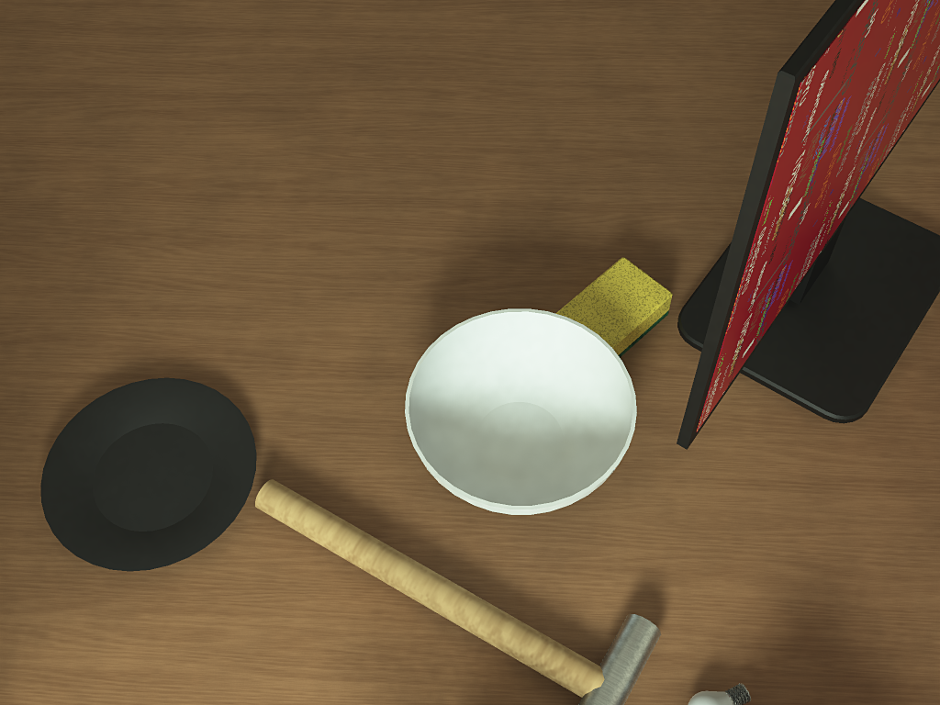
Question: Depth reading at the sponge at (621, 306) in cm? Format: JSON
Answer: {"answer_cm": 93.0}

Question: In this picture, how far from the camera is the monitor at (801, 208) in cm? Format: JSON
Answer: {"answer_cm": 64.4}

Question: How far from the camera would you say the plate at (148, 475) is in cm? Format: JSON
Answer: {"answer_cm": 88.7}

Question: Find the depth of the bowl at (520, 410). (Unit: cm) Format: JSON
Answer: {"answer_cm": 91.0}

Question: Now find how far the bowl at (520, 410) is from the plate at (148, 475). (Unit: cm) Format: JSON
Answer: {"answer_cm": 29.8}

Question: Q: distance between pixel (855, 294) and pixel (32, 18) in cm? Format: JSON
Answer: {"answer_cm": 86.8}

